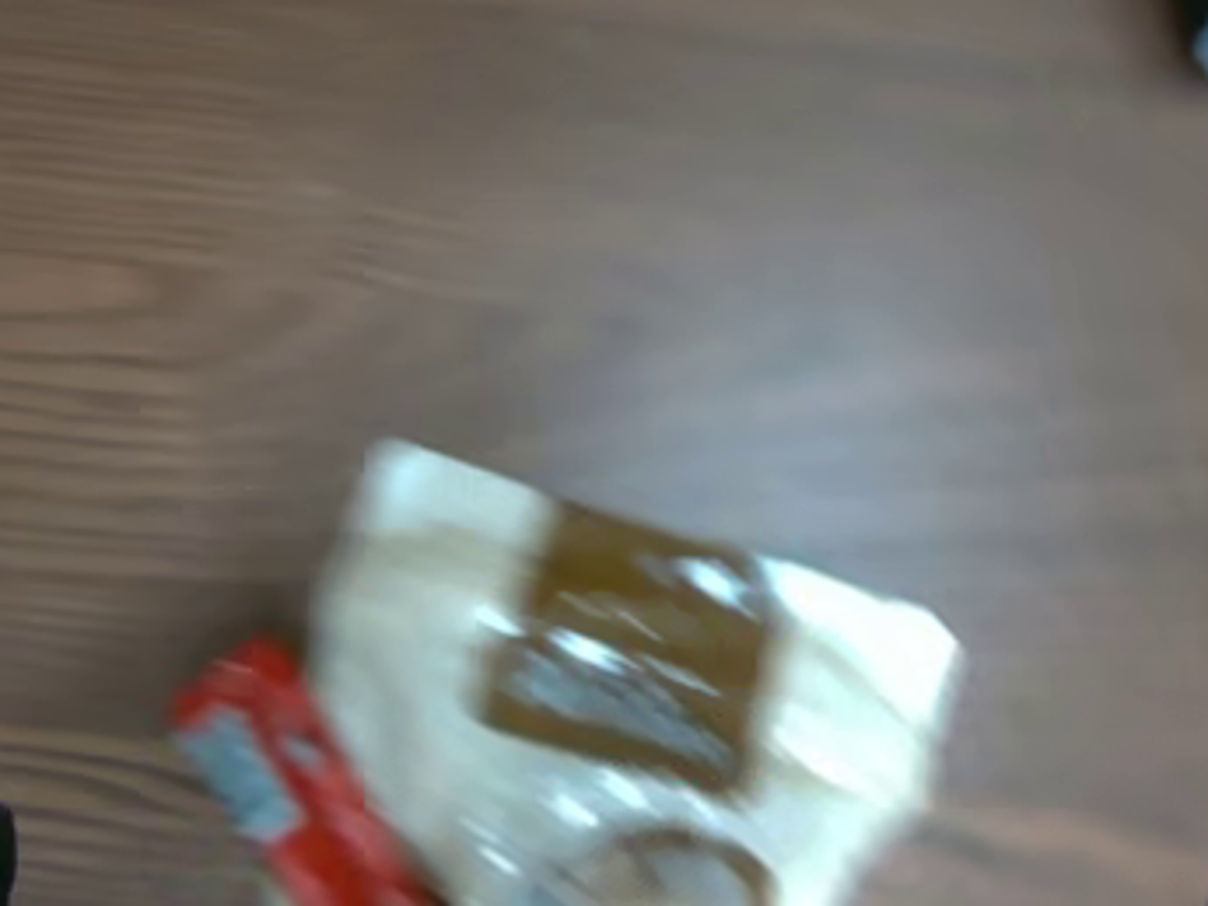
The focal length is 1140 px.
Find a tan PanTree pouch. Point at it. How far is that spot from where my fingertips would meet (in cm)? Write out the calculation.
Where the fingertips would meet: pixel (583, 836), depth: about 9.5 cm
Tan PanTree pouch: pixel (639, 711), depth: about 27.2 cm
Ahead = object depth - fingertip depth = 27.2 - 9.5 = 17.7 cm
Right of the fingertips: about 1.2 cm
Down from the fingertips: about 3.3 cm
Distance = sqrt(ahead^2 + right^2 + down^2) = sqrt(17.7^2 + 1.2^2 + 3.3^2) = 18.0 cm
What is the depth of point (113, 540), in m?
0.294
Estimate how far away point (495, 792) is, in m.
0.266
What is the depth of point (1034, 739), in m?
0.298
